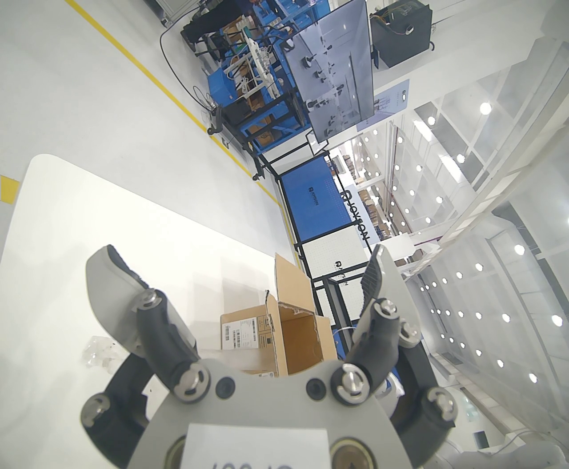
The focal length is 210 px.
depth at the spot at (206, 142) (feet): 7.4
camera depth of the spot at (325, 77) (feet): 7.5
the spot at (423, 65) vs the spot at (470, 150) nearer camera: spot at (423, 65)
range the spot at (206, 142) to the spot at (423, 65) (feet): 10.9
camera-to-spot at (259, 223) distance (feet): 9.0
depth to the spot at (345, 87) (feet): 7.9
the spot at (336, 274) depth (feet): 3.9
